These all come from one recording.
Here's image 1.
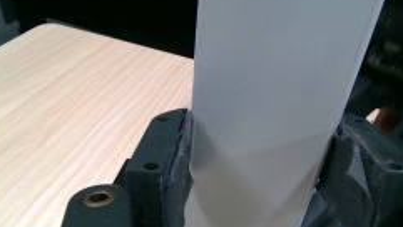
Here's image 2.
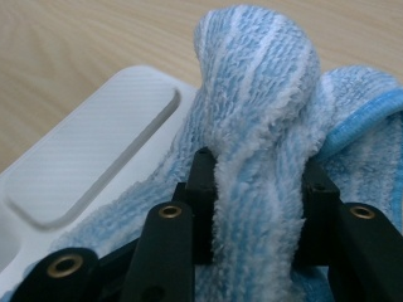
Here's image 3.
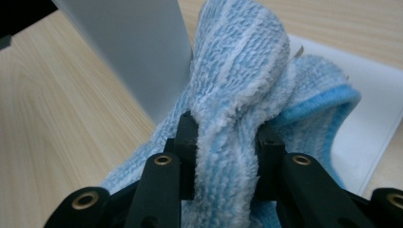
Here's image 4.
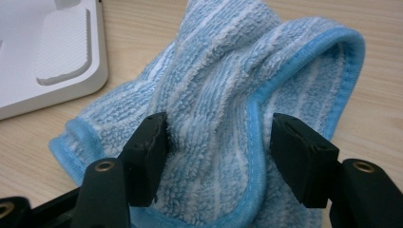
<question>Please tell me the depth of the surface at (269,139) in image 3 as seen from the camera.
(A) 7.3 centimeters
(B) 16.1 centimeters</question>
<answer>(A)</answer>
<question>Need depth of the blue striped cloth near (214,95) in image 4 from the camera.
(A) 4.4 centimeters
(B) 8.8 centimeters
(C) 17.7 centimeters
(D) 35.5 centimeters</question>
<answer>(B)</answer>
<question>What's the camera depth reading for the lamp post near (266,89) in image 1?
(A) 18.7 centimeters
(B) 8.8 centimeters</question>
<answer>(B)</answer>
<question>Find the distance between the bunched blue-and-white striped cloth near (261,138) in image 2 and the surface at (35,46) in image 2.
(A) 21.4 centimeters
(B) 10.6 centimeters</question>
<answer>(A)</answer>
